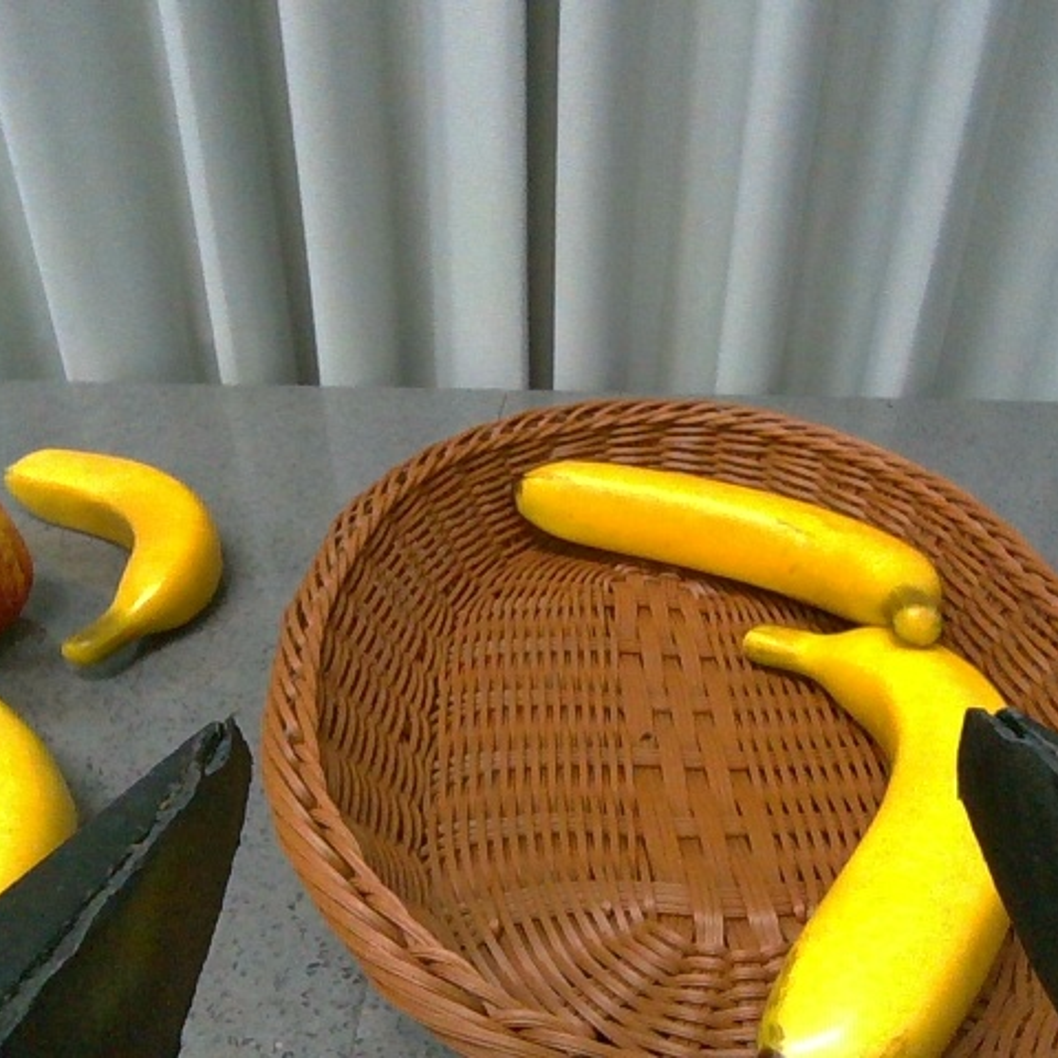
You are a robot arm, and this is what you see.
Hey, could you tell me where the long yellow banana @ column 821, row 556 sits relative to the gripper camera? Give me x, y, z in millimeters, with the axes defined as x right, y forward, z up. (121, 337, -7)
